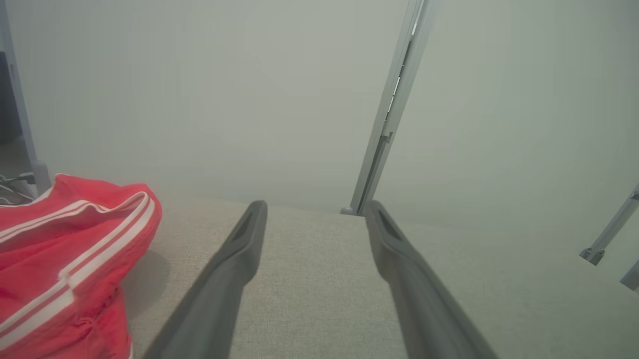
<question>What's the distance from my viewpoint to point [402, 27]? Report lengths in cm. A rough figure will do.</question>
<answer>61 cm.</answer>
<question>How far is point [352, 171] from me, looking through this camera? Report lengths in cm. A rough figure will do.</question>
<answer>75 cm.</answer>
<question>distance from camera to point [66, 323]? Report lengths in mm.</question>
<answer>148 mm.</answer>
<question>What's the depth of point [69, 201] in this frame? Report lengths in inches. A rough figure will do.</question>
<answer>9 in.</answer>
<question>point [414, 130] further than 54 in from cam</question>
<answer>No.</answer>
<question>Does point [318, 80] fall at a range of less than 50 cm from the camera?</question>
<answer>No.</answer>
